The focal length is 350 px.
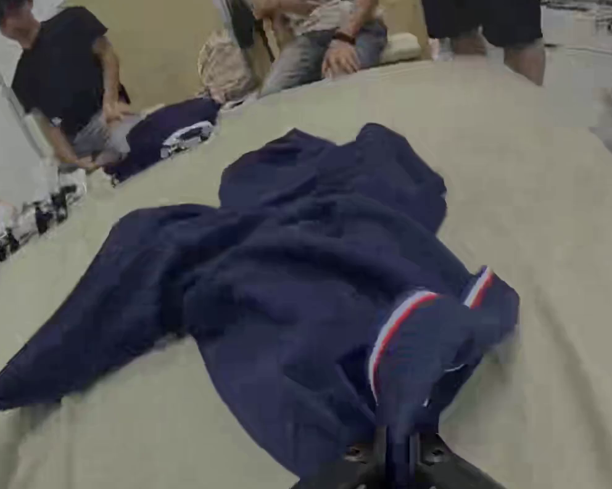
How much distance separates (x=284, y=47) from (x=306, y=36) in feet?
0.282

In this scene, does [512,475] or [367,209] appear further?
[367,209]

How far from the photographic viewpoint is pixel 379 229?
0.283 metres

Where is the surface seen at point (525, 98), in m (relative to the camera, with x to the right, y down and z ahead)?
(0.336, -0.250, 0.460)

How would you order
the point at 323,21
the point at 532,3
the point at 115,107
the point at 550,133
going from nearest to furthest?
the point at 550,133 < the point at 532,3 < the point at 323,21 < the point at 115,107

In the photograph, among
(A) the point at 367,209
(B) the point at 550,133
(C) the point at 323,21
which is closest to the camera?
(A) the point at 367,209

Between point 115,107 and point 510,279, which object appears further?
point 115,107

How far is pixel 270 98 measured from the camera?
2.934ft

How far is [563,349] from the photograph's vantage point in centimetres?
17.3

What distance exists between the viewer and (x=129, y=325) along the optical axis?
1.034ft

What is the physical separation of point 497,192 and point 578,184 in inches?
3.54

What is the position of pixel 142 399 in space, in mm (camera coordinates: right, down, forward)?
(-153, 130, 278)

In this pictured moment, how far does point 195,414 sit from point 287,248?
14.8 centimetres

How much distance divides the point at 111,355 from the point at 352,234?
0.883 feet

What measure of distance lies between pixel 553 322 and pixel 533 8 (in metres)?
0.996

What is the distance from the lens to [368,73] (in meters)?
0.805

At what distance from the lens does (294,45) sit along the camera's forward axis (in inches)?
45.31

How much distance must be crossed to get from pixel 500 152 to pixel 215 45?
5.870 ft

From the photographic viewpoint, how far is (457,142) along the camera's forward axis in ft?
1.336

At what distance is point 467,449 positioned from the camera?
0.157m

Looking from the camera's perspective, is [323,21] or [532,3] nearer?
[532,3]

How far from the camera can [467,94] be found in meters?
0.528

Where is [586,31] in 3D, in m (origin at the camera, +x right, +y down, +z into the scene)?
(2.826, -2.529, 2.549)
